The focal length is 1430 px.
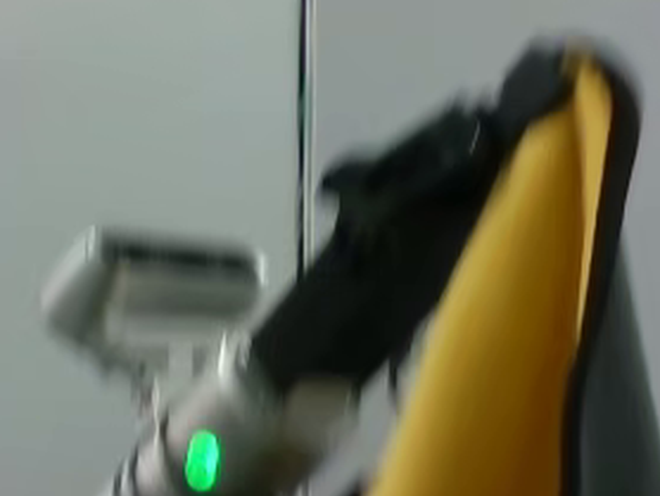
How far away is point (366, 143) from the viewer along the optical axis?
85.5 centimetres

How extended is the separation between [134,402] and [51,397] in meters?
0.05

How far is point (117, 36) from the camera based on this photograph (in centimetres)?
86.0

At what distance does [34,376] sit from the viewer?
82.0 cm

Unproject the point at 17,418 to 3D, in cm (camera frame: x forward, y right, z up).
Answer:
(81.5, -17.9, -9.8)

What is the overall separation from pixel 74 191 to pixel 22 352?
10.0 centimetres

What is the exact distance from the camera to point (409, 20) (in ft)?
2.86

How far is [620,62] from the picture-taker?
872 millimetres

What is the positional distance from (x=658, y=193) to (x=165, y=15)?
0.31 meters

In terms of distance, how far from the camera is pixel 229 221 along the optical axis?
84.2 cm

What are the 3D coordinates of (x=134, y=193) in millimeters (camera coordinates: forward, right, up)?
(843, -115, 32)

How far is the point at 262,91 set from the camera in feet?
2.81

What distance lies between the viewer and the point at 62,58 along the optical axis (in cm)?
85.5

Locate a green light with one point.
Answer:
(202, 461)
